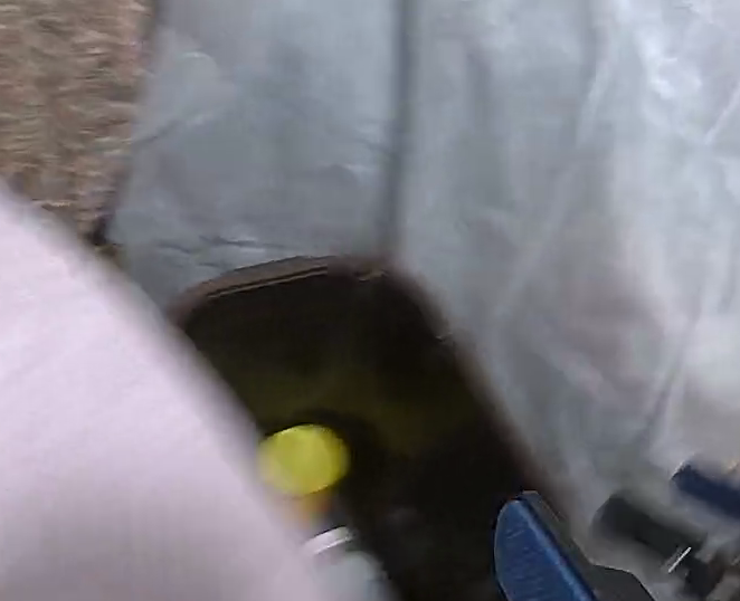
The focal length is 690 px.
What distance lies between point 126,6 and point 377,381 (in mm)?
615

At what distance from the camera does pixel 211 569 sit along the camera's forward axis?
18.4 centimetres

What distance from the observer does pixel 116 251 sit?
3.299 ft

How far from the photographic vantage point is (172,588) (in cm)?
17.6

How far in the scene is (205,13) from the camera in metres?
0.62

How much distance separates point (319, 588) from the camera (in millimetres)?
189

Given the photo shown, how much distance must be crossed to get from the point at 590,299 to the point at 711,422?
0.12 metres

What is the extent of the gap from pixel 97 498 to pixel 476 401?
31.9cm

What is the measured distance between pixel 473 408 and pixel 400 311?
100mm

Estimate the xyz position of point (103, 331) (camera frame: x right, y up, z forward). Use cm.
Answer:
(-9.6, -1.1, 23.6)

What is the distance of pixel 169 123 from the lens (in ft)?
2.29

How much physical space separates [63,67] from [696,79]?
2.338 feet

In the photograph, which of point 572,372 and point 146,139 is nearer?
point 572,372

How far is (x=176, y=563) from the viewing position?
0.18 metres

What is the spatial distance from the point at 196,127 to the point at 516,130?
1.167 ft

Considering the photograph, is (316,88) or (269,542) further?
(316,88)

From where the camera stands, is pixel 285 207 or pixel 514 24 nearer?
pixel 514 24

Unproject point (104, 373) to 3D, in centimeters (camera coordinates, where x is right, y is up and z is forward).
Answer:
(-9.1, -2.5, 22.4)

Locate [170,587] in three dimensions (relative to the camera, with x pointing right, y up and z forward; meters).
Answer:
(-0.054, -0.081, 0.176)

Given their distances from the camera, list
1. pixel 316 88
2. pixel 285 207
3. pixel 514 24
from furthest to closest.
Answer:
1. pixel 285 207
2. pixel 316 88
3. pixel 514 24

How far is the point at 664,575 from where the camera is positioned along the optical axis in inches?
8.27

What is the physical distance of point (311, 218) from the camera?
26.14 inches

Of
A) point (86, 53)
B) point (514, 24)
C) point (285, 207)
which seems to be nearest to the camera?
point (514, 24)
